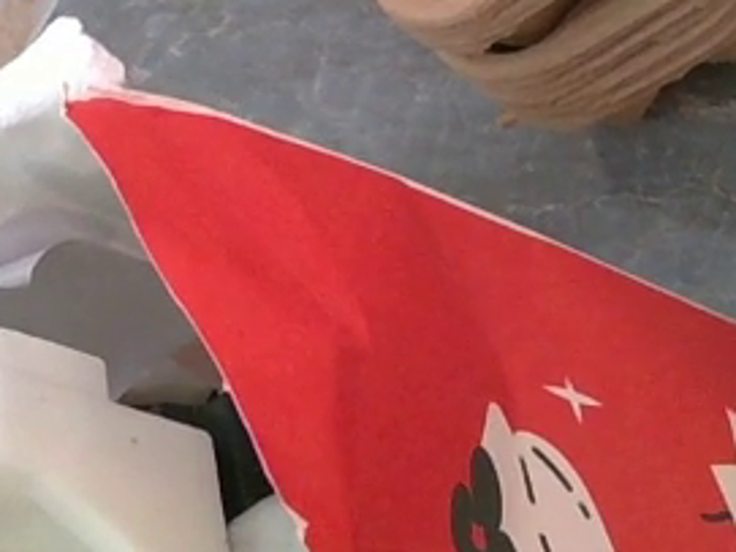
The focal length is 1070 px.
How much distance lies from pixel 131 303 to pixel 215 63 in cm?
41.7

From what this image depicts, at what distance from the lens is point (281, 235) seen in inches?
4.33

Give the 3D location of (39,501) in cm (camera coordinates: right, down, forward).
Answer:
(-3.1, 2.1, 10.1)

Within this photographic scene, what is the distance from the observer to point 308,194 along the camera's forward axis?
0.117 m

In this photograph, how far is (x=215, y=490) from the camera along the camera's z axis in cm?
11.2

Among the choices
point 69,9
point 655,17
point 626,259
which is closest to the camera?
point 655,17

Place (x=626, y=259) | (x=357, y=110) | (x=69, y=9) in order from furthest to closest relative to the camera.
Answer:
(x=69, y=9) → (x=357, y=110) → (x=626, y=259)

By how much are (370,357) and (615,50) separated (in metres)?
0.213

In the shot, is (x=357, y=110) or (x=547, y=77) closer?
(x=547, y=77)

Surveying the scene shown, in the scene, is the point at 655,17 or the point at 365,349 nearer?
the point at 365,349

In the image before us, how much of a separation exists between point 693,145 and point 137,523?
0.975 feet

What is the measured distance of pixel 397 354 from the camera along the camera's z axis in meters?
0.115

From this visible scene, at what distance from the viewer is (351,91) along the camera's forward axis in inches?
18.36

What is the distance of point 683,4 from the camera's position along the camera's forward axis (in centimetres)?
28.8

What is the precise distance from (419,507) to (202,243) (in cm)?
3.4

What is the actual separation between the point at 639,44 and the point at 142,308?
20.9 centimetres

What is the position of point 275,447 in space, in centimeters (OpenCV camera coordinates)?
(-0.8, 1.5, 9.3)

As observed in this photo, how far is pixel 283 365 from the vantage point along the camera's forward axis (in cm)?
9.9

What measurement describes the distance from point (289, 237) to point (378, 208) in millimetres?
19

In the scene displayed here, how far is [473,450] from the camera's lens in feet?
0.389

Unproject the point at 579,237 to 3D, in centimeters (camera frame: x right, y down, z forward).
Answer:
(7.6, -1.4, 38.0)

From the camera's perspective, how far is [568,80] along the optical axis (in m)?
0.308

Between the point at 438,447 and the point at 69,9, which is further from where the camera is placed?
the point at 69,9
